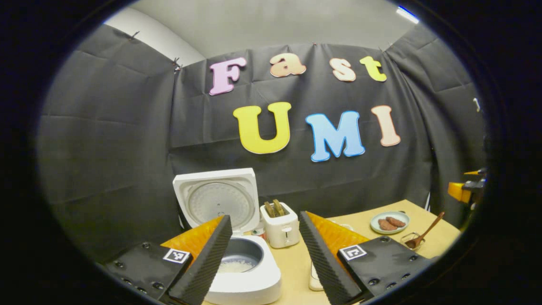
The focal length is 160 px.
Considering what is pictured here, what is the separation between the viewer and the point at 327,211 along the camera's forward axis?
876 millimetres

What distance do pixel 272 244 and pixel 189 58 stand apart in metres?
3.098

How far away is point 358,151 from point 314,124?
35.1cm

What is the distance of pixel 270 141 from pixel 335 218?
66.1 cm

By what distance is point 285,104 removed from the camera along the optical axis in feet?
2.988

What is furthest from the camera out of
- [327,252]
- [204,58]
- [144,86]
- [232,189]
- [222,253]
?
[204,58]

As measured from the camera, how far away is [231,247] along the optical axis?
1.433ft

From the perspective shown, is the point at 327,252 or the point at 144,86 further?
the point at 144,86

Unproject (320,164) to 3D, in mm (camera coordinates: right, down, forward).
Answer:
(302, 85, 891)

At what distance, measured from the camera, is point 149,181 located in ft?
2.322

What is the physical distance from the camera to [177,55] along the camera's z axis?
1594 millimetres

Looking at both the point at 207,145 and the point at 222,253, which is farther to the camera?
the point at 207,145

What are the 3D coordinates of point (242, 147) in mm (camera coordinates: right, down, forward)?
(-178, -35, 935)

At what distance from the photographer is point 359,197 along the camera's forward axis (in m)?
0.849

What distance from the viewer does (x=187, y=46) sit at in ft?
5.900

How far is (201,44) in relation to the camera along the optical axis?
1945 millimetres

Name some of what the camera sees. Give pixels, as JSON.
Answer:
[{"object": "open rice cooker", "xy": [243, 273]}]

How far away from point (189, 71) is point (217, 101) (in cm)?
53.4
